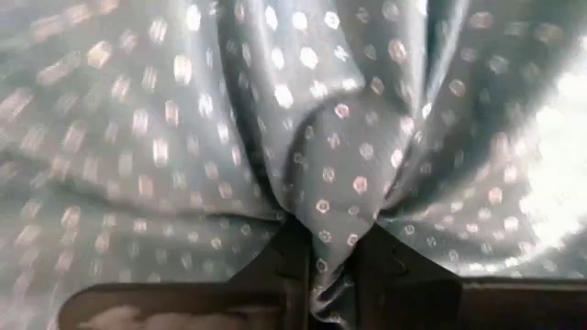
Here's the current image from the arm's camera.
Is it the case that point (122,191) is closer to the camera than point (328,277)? no
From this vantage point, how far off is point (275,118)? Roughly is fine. The estimated depth of point (275,118) from the camera is 9 centimetres.
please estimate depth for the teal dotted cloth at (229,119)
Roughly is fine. From the lens, the teal dotted cloth at (229,119) is about 10 centimetres away.
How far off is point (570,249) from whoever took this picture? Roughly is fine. Point (570,249) sits 11 centimetres from the camera.
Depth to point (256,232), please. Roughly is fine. Measured from the camera, point (256,232) is 10 centimetres away.
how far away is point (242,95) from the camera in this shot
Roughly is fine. Point (242,95) is at a depth of 9 centimetres.
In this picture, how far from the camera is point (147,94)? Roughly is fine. Point (147,94) appears at a camera distance of 10 centimetres.
